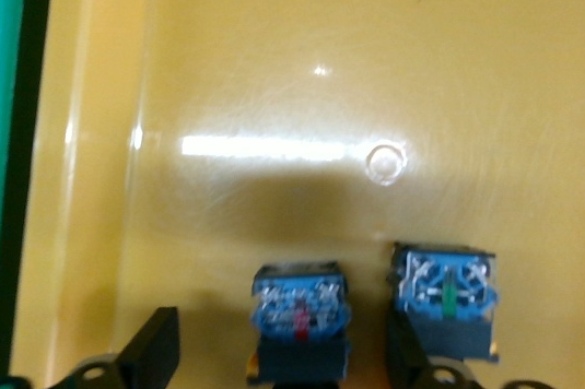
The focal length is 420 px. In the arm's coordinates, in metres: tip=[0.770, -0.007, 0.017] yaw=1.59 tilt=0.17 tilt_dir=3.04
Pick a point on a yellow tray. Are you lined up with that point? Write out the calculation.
Yellow tray: at (280, 83)
Going straight down, the gripper lands at: (285, 326)
Error right in the image: about -0.001 m
Error up in the image: about 0.098 m
Image right, in the arm's axes = (cos(yaw), sin(yaw)) = (cos(1.59), sin(1.59)) = (-0.019, 1.000)
Image up, in the arm's axes = (-sin(yaw), cos(yaw)) = (-1.000, -0.019)
Move = error right * image right + error up * image up = -0.001 * (-0.019, 1.000) + 0.098 * (-1.000, -0.019) = (-0.098, -0.003) m
Target = tip + move = (0.770, -0.007) + (-0.098, -0.003) = (0.672, -0.010) m
Distance to move = sqrt((-0.098)^2 + (-0.003)^2) = 0.098 m
Lined up (within 0.02 m)? 0.098 >= 0.02, so no
